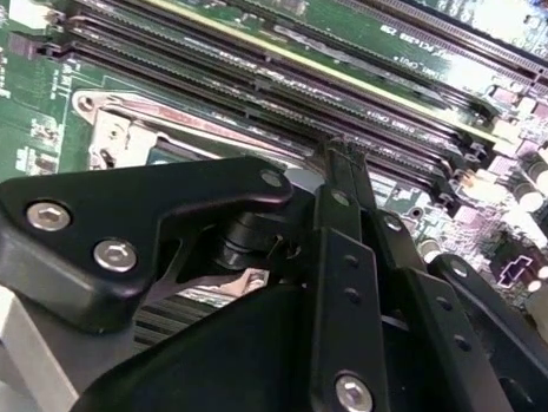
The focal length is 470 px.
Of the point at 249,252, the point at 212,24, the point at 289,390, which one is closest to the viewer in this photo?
the point at 289,390

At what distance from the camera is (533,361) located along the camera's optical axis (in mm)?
97

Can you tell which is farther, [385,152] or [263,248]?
[385,152]

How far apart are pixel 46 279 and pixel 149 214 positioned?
2.1 centimetres

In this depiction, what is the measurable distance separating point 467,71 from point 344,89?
40 millimetres

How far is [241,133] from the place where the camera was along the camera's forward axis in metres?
0.163

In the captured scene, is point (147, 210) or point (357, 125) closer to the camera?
point (147, 210)

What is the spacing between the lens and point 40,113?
16.7 centimetres

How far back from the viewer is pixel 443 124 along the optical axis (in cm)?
15.4

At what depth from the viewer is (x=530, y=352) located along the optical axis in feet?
0.322

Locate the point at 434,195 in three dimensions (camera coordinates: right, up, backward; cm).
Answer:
(5.6, 0.4, -16.0)

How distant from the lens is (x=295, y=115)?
15.8 centimetres

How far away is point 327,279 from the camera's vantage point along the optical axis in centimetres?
8.5

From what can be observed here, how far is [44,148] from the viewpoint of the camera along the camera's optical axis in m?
0.174

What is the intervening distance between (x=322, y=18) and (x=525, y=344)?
10.6 centimetres

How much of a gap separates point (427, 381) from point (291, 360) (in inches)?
0.98

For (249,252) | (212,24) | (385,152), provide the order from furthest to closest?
1. (385,152)
2. (212,24)
3. (249,252)

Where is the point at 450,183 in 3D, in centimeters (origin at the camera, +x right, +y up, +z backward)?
(6.0, 0.8, -15.6)

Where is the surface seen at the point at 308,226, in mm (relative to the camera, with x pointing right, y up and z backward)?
(8, -5, -114)

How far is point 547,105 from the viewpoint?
5.94 inches

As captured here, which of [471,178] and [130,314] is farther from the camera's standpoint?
[471,178]
